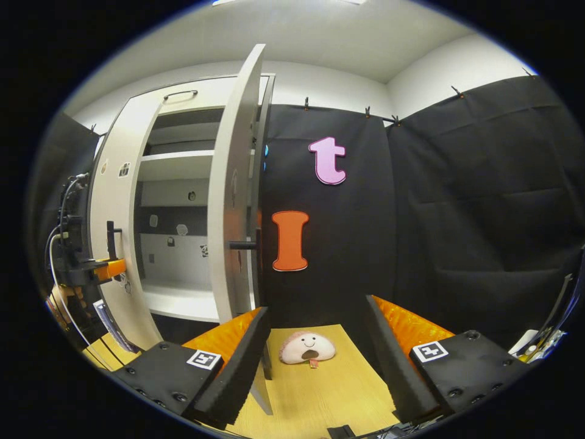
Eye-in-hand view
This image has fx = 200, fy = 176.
At what distance from the camera does the point at (321, 233) appear? Report lengths in millimetres. The distance from the camera to the point at (321, 233) is 854 mm.
Tell me the distance from the viewpoint to the point at (234, 267). Report lengths in millimetres. The point at (234, 267) sits 221 mm from the camera.
Determine whether the point at (438, 167) is positioned at a distance of less than 600 mm from the camera. No
Which is the more distant of the point at (215, 340) and the point at (431, 305)? Between the point at (431, 305) and the point at (215, 340), the one that lies farther from the camera is the point at (431, 305).
Say the depth of the point at (445, 278). Report lengths in millimetres. In this image, the depth of the point at (445, 278) is roughly 660 mm.
